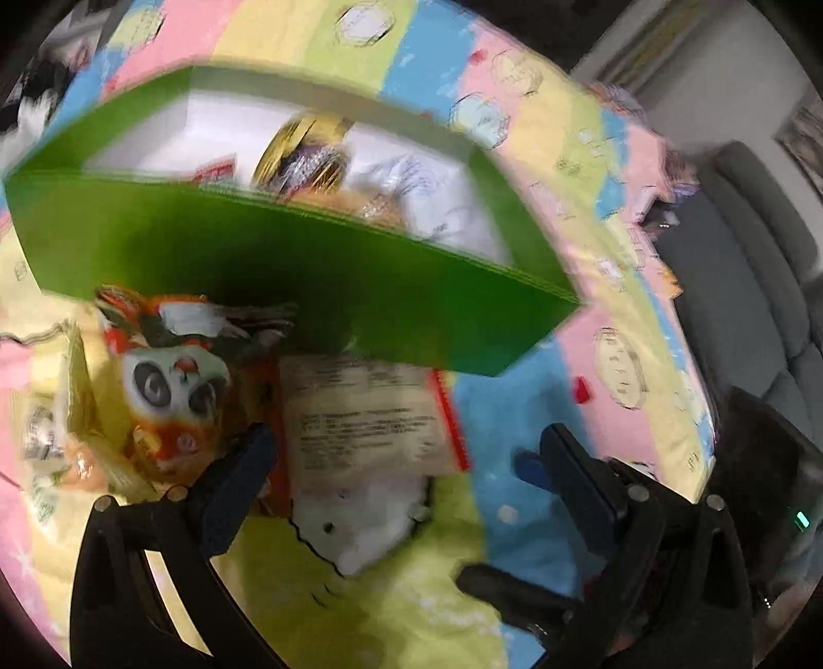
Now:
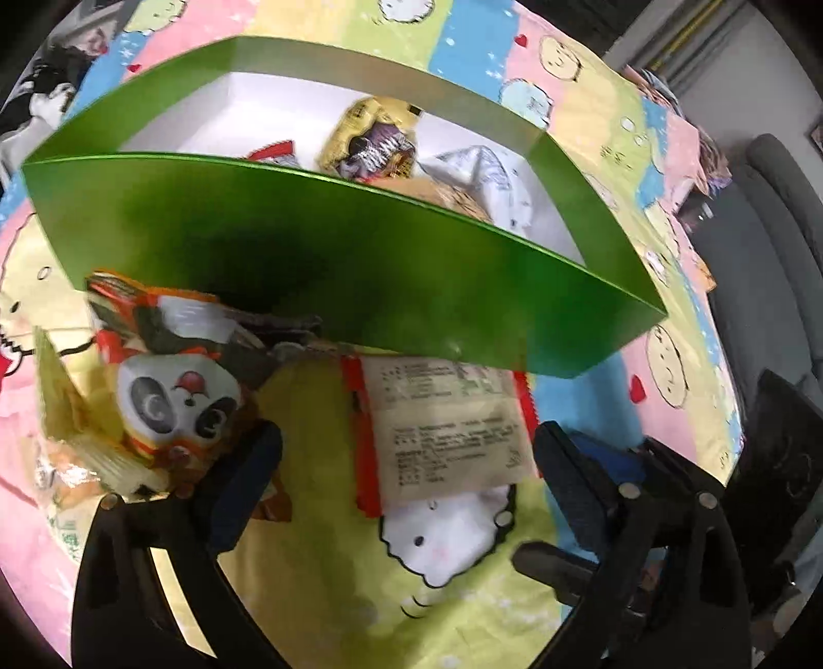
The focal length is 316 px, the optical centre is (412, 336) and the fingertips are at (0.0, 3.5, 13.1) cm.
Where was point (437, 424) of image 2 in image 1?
[342, 412]
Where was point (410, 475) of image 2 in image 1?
[314, 459]
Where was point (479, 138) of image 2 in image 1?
[415, 150]
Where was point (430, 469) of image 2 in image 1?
[335, 455]
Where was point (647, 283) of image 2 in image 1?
[563, 278]
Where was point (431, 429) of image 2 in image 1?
[336, 417]
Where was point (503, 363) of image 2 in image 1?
[423, 360]
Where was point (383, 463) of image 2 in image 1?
[291, 448]
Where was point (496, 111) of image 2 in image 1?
[424, 124]
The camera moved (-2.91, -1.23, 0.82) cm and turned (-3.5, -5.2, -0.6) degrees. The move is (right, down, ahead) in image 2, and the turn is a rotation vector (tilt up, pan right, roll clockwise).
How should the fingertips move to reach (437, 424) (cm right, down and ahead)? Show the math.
Match in image 1: (342, 412)
Lens distortion: small
Corrected for the turn = (342, 412) rotated by (3.5, 5.2, 0.6) degrees = (372, 390)
Shift in x = 372 − 437 = -65 px
Pixels from centre = 372 − 412 = -40 px
Depth = (focal length × move right − pixels from centre × move ahead) ÷ shift = (316 × (-2.91) − (-40) × 0.82) ÷ (-65) = (-919.56 − (-32.8)) ÷ (-65) = -886.76 ÷ (-65) = 13.6 cm
Right of the camera = (x − centre x) × depth ÷ focal length = (437 − 412) × 13.6 ÷ 316 = 1.1 cm
Down from the camera = (y − centre y) × depth ÷ focal length = (424 − 336) × 13.6 ÷ 316 = 3.8 cm
Offset = (right, down, depth) − fingertips = (1.1, 3.8, 13.6) − (0.0, 3.5, 13.1) = (1.1, 0.3, 0.5) cm
If I closed now, would that point be between the fingertips? yes
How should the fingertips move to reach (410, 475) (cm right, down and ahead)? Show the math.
Match in image 1: (314, 459)
Lens distortion: too large to triangulate
Estimated depth ≈ 11.7 cm
Right of the camera ≈ -0.1 cm
Down from the camera ≈ 5.5 cm
Offset = (right, down, depth) − fingertips = (-0.1, 5.5, 11.7) − (0.0, 3.5, 13.1) = (-0.1, 2.0, -1.4) cm
If I closed now, would that point be between the fingertips? maybe
